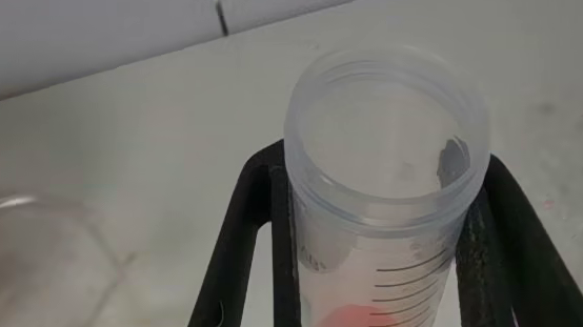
Find the depth of the spot at pixel column 219, row 202. Use a full sentence.
Answer:
Relative to the camera, the spot at pixel column 219, row 202 sits at a depth of 388mm.
Find the depth of the spot at pixel column 531, row 118. Use a full sentence.
Answer:
Relative to the camera, the spot at pixel column 531, row 118 sits at a depth of 391mm.
Find the depth of the spot at pixel column 209, row 324. Use a full sentence.
Answer:
Relative to the camera, the spot at pixel column 209, row 324 sits at a depth of 88mm.
Find the depth of the spot at pixel column 207, row 95. Use a full sentence.
Answer:
Relative to the camera, the spot at pixel column 207, row 95 sits at a depth of 439mm.
Find the depth of the spot at pixel column 461, row 212. Use a full sentence.
Answer:
Relative to the camera, the spot at pixel column 461, row 212 sits at a depth of 105mm.
